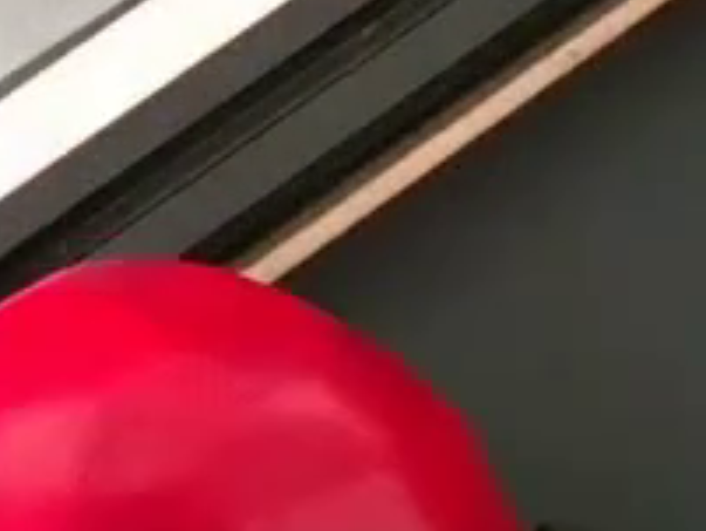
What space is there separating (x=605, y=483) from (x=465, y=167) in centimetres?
4.1

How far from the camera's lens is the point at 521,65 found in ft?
0.494

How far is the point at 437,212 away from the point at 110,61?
43 millimetres

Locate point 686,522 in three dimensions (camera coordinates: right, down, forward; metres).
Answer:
(0.036, 0.029, 0.135)

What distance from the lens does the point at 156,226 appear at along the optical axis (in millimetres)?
135

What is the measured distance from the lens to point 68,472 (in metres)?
0.084

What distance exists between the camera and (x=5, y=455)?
0.085m

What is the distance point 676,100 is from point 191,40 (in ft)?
0.197

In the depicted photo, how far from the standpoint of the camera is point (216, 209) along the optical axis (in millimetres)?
137

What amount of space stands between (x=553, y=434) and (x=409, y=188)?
0.034m

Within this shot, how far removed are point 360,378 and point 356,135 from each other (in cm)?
5.3

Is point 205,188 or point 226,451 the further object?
point 205,188

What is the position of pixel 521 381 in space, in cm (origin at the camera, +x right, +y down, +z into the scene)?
(1.9, 1.4, 13.9)

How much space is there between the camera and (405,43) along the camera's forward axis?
0.474 feet

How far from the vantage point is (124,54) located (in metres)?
0.130

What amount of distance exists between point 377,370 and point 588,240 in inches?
2.14

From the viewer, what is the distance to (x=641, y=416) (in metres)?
0.139

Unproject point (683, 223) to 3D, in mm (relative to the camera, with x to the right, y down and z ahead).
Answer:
(37, -4, 147)

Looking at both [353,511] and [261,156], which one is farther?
[261,156]

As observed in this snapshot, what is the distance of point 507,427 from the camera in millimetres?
137
